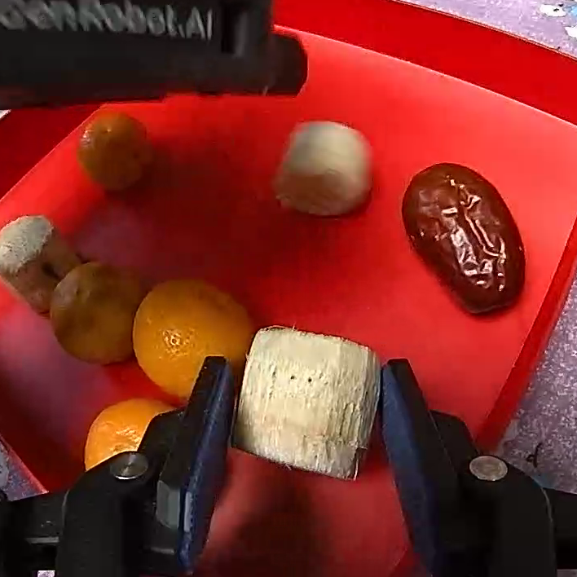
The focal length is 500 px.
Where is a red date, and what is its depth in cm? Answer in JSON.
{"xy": [464, 236], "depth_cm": 14.5}
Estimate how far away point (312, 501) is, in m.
0.127
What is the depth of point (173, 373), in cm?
13.0
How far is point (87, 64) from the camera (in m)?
0.062
